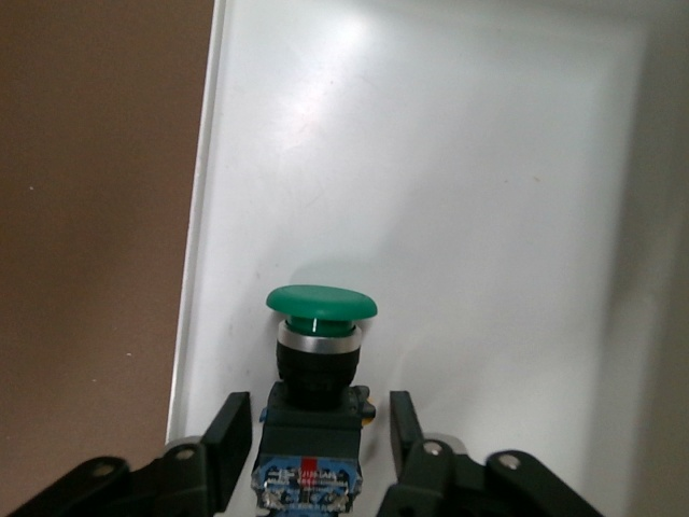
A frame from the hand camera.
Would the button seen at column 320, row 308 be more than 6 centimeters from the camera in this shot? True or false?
True

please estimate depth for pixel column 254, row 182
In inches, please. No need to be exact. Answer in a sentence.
In this image, the depth of pixel column 254, row 182 is roughly 6 inches.

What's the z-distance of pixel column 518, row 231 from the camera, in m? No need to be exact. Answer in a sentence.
Pixel column 518, row 231 sits 0.17 meters from the camera.

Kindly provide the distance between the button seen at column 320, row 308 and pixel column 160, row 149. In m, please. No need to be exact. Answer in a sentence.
The actual distance between the button seen at column 320, row 308 and pixel column 160, row 149 is close to 0.17 meters.

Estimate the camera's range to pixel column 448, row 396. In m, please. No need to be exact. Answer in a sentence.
The z-distance from the camera to pixel column 448, row 396 is 0.17 meters.

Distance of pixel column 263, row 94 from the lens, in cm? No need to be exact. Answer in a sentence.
The distance from the camera to pixel column 263, row 94 is 16 centimeters.

